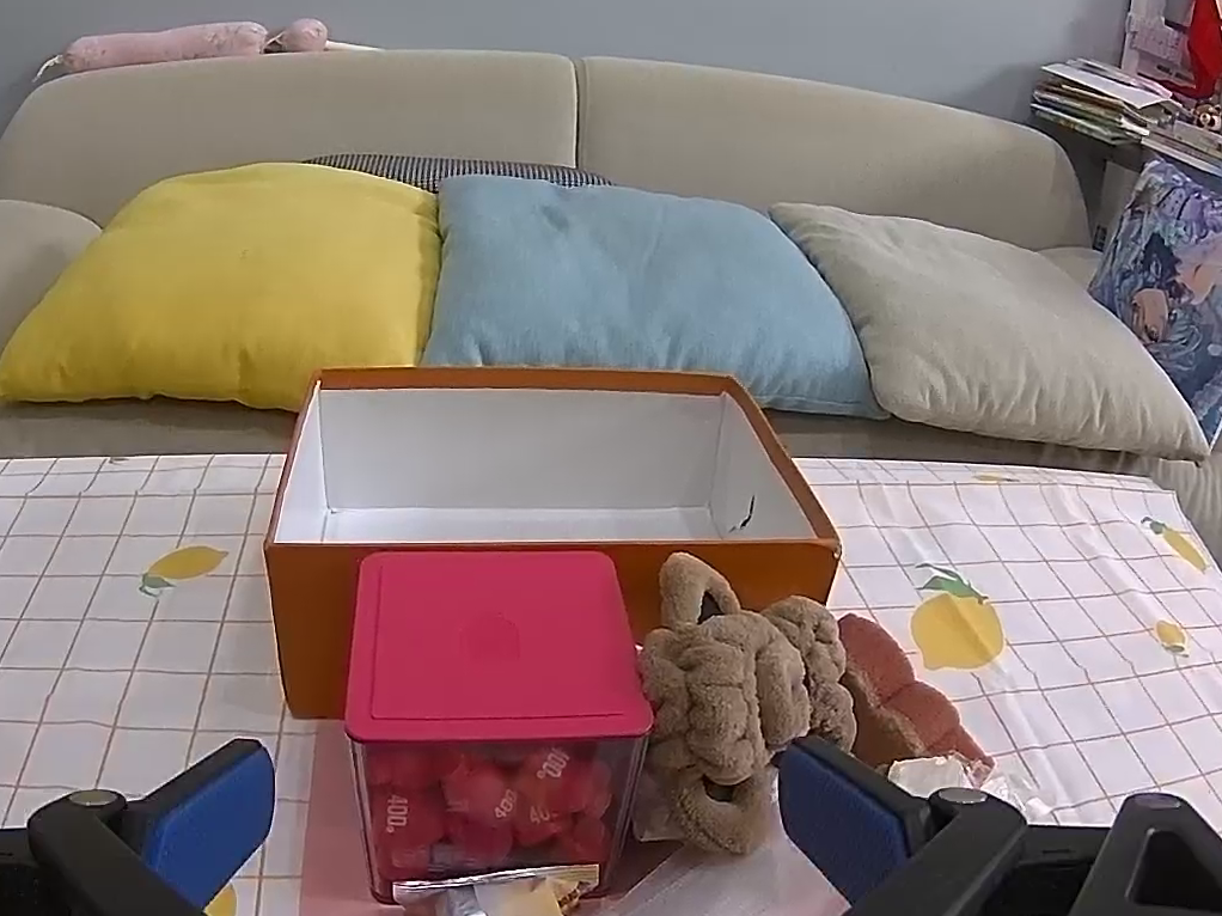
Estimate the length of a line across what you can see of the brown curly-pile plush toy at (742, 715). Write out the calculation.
Actual size ≈ 10.7 cm
Opposite edges: (712, 851), (766, 611)
Apparent size = √((766 - 712)² + (851 - 611)²) = 246 px
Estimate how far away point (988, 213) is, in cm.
135.2
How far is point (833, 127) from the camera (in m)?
1.314
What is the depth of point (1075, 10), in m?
1.314
